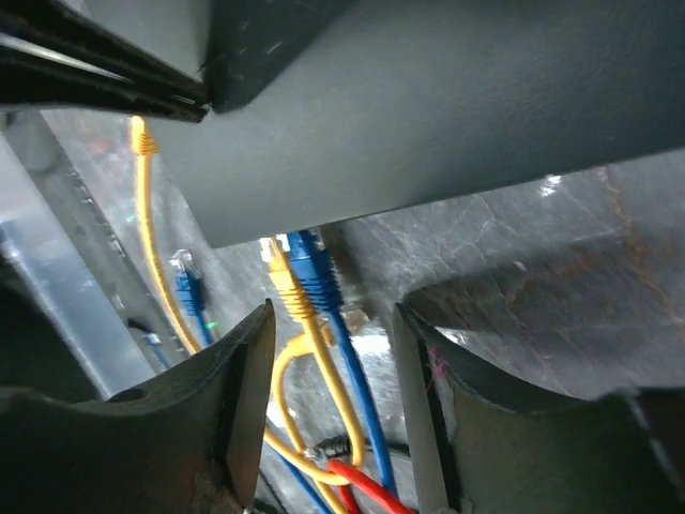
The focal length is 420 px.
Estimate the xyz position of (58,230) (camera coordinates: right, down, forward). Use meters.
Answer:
(-0.284, -0.027, 0.418)

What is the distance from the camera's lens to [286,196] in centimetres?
12.3

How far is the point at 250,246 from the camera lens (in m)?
0.20

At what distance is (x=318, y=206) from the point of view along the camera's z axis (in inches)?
4.55

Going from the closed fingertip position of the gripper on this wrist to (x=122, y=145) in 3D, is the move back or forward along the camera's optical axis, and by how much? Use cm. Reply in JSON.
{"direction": "forward", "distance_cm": 9.1}

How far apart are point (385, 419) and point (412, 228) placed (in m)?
0.10

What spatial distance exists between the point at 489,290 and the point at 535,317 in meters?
0.01

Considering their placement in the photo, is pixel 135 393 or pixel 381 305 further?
pixel 381 305

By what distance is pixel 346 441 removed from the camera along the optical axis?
8.63 inches

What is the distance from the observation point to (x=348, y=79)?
0.09 m

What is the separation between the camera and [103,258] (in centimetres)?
36.2

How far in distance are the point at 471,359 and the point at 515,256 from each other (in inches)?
1.32

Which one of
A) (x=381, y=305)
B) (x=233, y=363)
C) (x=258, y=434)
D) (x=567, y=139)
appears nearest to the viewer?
(x=567, y=139)

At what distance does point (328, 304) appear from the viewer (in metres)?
0.15

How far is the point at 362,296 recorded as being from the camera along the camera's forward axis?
16.2 cm

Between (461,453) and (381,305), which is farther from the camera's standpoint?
(381,305)

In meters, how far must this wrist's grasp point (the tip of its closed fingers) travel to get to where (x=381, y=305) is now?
0.02

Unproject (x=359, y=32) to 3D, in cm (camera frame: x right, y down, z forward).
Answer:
(0.4, -4.5, 8.4)

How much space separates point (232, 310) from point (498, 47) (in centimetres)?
20.9

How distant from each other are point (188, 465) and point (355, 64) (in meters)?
0.08

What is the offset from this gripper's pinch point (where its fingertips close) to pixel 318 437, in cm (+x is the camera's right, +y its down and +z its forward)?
(-1.1, 8.7, 10.2)

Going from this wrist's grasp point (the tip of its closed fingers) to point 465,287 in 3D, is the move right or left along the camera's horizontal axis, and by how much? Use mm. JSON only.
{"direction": "right", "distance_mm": 40}

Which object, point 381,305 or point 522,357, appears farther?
point 381,305

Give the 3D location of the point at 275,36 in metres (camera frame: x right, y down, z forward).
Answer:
(-0.015, -0.052, 0.098)

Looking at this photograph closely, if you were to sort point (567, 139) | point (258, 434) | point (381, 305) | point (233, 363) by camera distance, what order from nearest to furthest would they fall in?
point (567, 139) → point (233, 363) → point (258, 434) → point (381, 305)

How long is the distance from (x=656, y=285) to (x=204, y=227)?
0.14 m

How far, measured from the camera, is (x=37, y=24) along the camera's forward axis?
8.0 cm
